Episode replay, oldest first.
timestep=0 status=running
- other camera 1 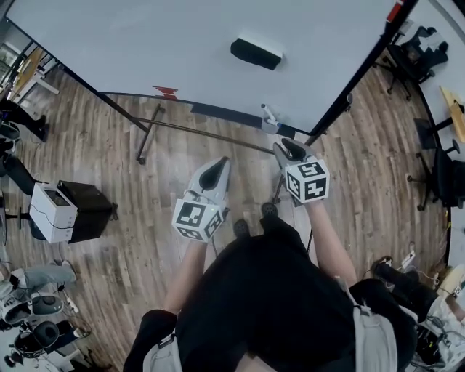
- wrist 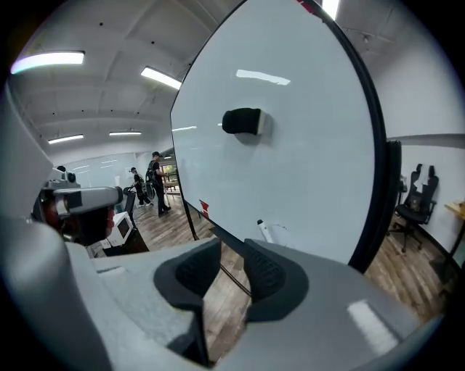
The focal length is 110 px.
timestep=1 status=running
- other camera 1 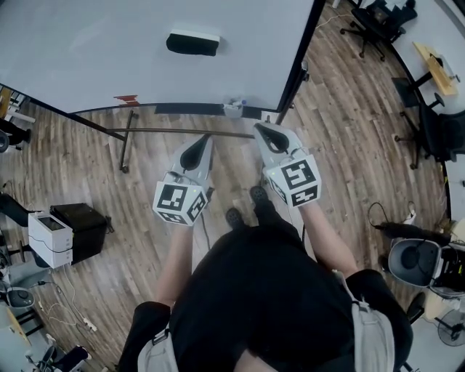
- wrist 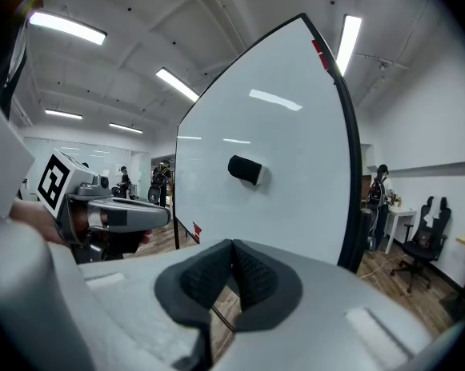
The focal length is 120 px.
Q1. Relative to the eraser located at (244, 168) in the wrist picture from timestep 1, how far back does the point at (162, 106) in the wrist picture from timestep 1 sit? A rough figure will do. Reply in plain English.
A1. By about 338 cm.

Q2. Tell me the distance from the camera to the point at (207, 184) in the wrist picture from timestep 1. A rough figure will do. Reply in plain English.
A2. Close to 55 cm.

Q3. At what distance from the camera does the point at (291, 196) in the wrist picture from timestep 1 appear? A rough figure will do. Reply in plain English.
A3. It's 25 cm away.

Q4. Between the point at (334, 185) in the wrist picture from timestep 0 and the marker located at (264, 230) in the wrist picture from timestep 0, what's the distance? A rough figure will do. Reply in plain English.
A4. 18 cm

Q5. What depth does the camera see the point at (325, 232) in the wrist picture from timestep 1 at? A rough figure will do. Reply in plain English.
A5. Estimated at 19 cm.

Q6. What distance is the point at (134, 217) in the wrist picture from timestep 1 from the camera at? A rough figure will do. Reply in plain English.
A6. I'd say 12 cm.

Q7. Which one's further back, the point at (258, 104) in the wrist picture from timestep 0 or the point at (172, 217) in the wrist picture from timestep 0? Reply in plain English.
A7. I'd go with the point at (172, 217) in the wrist picture from timestep 0.

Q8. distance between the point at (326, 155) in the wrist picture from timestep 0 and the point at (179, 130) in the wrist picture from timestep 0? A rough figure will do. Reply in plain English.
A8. I get 91 cm.

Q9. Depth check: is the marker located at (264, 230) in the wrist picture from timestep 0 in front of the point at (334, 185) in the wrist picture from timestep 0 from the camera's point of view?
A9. No.

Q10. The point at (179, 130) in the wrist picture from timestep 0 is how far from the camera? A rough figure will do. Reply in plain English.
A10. Close to 74 cm.

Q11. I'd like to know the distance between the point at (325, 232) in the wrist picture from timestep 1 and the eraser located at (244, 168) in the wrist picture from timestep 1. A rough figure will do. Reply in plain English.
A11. Around 23 cm, point to point.

